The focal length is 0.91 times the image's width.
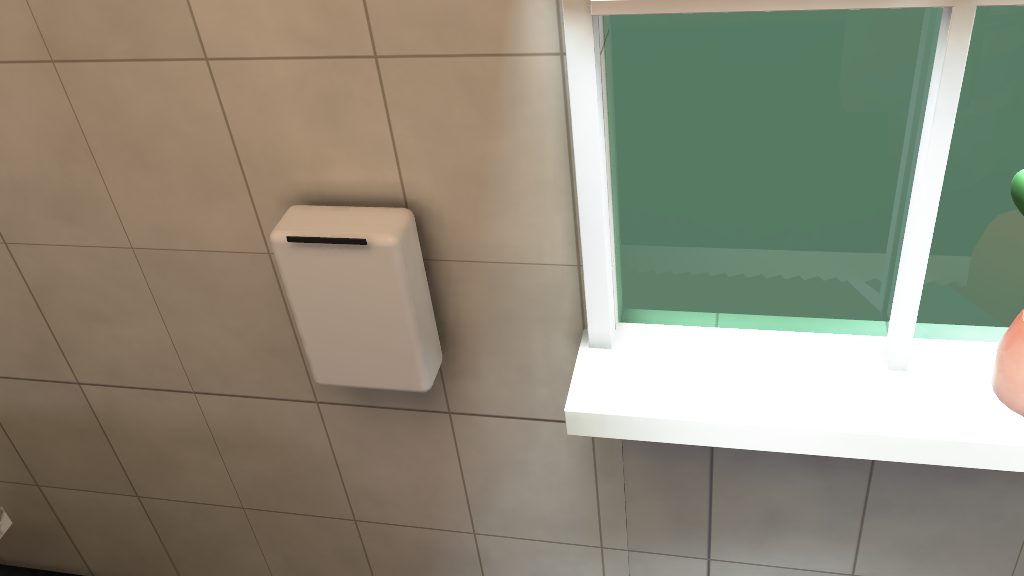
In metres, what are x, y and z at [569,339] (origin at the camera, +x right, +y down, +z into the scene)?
(0.090, 0.081, 1.474)

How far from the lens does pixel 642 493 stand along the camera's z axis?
5.440 ft

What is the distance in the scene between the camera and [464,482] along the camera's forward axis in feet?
5.727

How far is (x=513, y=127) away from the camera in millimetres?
1264

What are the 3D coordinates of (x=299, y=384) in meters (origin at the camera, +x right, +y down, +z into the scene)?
(-0.380, 0.172, 1.677)

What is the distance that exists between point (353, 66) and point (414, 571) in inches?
44.54

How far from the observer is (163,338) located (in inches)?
66.14

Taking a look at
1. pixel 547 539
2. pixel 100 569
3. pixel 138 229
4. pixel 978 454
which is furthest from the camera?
pixel 100 569

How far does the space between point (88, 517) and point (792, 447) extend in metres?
1.600

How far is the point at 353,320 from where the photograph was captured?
1403 mm

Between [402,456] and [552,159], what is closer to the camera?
[552,159]

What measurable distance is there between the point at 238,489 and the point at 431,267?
30.63 inches

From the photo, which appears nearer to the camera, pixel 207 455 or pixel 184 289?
pixel 184 289

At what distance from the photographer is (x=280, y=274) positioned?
4.995 feet

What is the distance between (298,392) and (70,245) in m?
0.457

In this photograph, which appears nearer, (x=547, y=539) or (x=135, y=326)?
(x=135, y=326)

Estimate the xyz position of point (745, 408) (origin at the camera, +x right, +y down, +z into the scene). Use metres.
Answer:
(0.319, 0.164, 1.281)

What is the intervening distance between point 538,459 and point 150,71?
2.927 ft

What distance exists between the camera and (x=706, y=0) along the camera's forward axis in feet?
3.443

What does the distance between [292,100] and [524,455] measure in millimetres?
737

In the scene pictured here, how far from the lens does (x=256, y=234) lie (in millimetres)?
1481

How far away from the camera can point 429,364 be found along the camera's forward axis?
1.456m

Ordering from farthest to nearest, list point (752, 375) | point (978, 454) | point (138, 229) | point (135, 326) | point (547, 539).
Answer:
1. point (547, 539)
2. point (135, 326)
3. point (138, 229)
4. point (752, 375)
5. point (978, 454)
